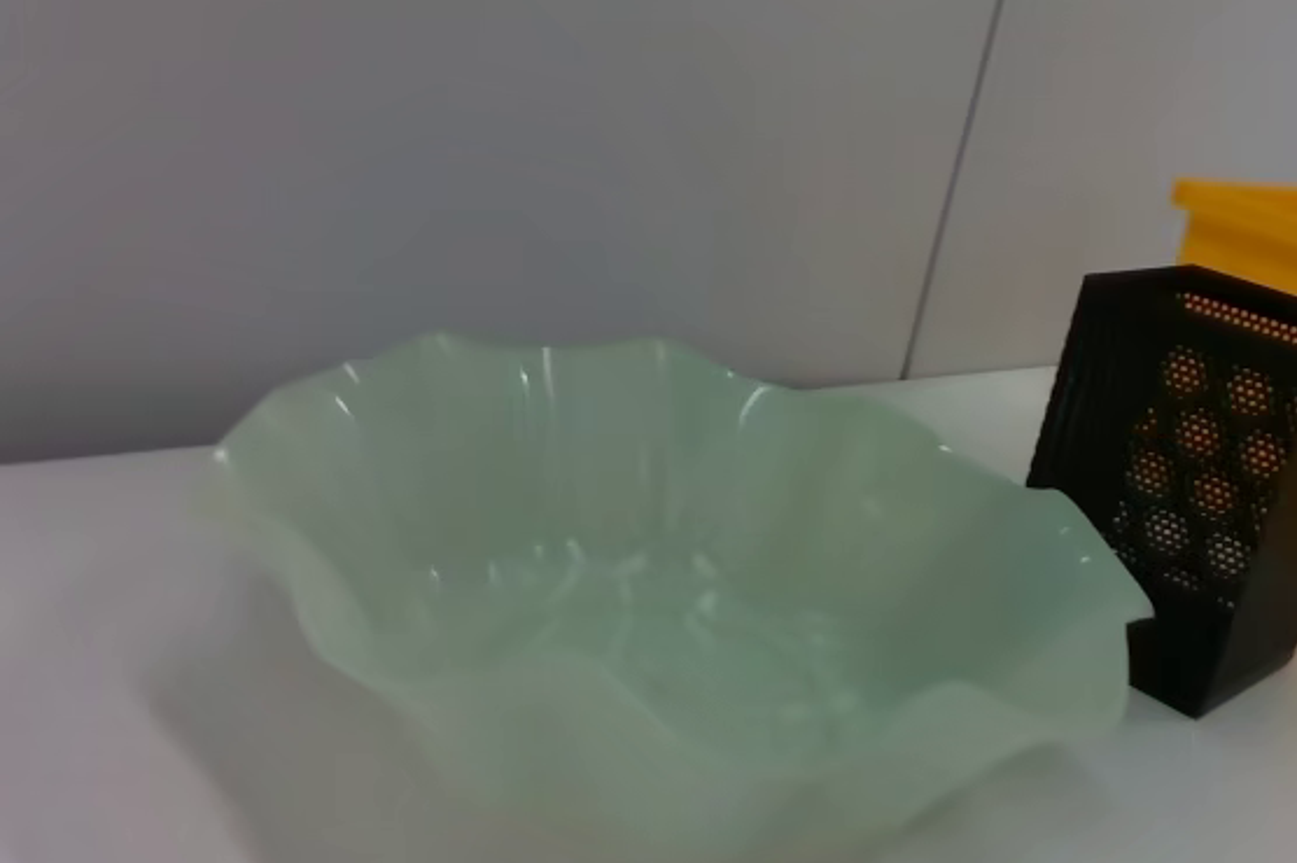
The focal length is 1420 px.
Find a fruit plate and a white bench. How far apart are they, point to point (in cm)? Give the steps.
Fruit plate: at (679, 637), depth ≈ 38.5 cm
White bench: at (94, 588), depth ≈ 35.6 cm
Gap across the image ≈ 14.5 cm
Depth gap = 38.5 - 35.6 = 2.9 cm
Distance = √(gap across the image² + depth gap²) = √(14.5² + 2.9²) = 14.8 cm
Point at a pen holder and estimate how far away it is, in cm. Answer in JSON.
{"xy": [1218, 483], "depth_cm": 38.9}
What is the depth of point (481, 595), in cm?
38.3
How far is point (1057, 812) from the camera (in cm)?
34.6
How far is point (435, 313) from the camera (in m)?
0.489
